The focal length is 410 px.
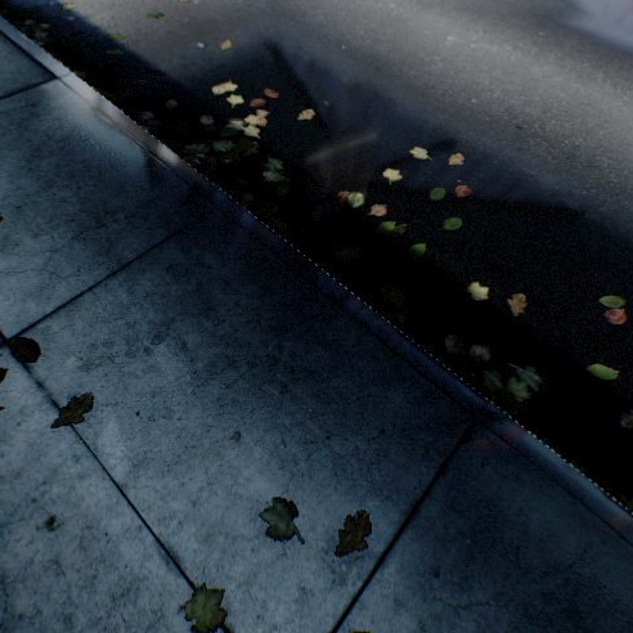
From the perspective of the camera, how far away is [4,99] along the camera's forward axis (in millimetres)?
2718

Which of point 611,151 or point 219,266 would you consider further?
point 611,151

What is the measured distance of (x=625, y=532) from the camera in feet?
6.43

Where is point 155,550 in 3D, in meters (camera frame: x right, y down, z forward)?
(-0.63, 0.89, 1.62)

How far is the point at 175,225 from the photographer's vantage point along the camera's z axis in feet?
7.84

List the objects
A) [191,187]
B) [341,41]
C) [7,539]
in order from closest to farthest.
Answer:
[7,539] < [191,187] < [341,41]

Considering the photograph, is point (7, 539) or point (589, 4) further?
point (589, 4)

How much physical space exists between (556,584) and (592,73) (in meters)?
4.92

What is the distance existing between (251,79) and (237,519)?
3.56 m

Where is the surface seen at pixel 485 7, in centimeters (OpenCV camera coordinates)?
(209, -386, 502)

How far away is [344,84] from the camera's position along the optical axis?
12.3ft

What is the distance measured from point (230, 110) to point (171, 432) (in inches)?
108

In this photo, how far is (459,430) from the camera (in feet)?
6.75

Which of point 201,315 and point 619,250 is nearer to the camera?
point 201,315

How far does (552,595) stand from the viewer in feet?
5.88

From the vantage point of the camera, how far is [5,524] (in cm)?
156

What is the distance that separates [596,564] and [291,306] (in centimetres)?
169

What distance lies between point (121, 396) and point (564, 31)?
244 inches

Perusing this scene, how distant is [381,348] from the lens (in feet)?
7.23

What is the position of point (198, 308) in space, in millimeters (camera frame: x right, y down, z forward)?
(-633, -50, 2146)

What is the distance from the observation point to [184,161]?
267cm

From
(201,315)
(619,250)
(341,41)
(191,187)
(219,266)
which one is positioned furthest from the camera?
(341,41)

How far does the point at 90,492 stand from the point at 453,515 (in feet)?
4.95
